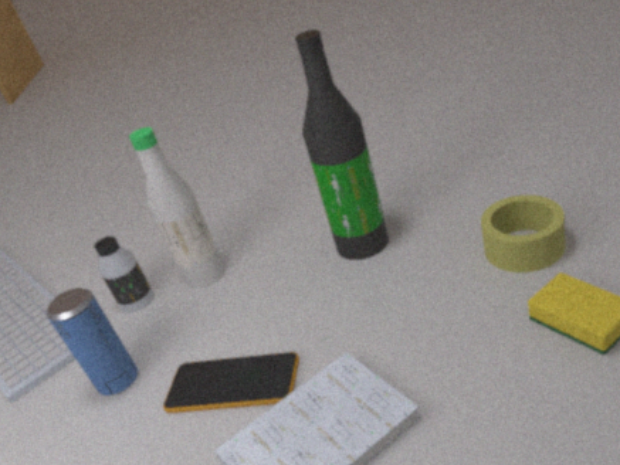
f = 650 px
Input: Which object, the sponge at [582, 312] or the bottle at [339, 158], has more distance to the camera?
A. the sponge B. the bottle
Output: B. the bottle
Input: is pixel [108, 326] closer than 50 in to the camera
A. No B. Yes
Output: B. Yes
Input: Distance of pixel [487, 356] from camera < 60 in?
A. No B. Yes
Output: B. Yes
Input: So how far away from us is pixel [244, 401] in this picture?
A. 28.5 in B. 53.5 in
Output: A. 28.5 in
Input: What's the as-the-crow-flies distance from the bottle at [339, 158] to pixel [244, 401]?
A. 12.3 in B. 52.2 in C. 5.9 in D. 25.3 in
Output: A. 12.3 in
